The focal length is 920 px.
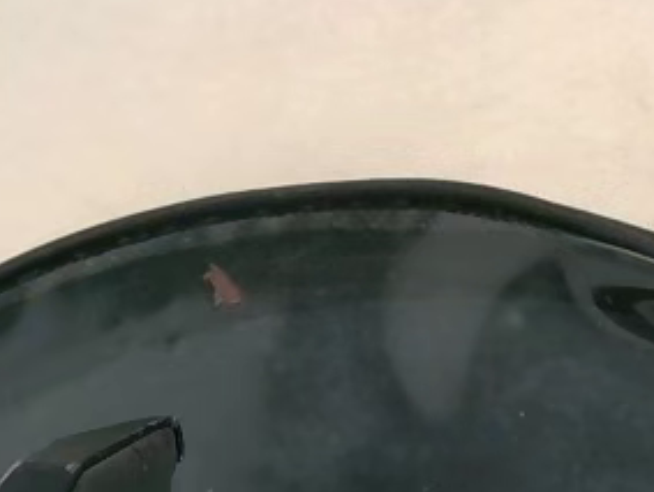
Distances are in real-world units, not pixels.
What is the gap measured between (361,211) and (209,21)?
0.079 m

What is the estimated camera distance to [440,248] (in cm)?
12.4

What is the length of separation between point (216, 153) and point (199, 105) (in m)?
0.014

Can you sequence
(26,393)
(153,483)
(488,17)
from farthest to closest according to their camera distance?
(488,17)
(26,393)
(153,483)

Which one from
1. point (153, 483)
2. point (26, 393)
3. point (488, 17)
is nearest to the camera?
point (153, 483)

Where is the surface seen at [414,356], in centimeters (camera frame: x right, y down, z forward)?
(1.1, 1.4, 11.7)

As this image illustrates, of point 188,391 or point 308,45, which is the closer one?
point 188,391

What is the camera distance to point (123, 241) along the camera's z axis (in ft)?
0.455

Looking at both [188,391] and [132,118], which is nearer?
[188,391]

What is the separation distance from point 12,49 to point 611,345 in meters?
0.152

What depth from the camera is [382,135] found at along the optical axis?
0.159 metres

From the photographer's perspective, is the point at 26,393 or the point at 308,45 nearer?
the point at 26,393

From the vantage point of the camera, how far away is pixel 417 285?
0.401 feet

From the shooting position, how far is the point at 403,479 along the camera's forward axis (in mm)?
108

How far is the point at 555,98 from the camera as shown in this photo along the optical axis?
15.2 cm

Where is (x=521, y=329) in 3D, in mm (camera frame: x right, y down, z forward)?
(25, 11, 114)

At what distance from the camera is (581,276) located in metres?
0.115

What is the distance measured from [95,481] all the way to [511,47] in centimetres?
11.3

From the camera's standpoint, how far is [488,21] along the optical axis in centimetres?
16.8

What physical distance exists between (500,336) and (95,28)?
127mm

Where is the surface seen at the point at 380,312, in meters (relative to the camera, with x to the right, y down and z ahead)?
(0.007, 0.009, 0.122)

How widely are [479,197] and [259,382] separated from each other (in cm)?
3.9

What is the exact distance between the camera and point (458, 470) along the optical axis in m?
0.106
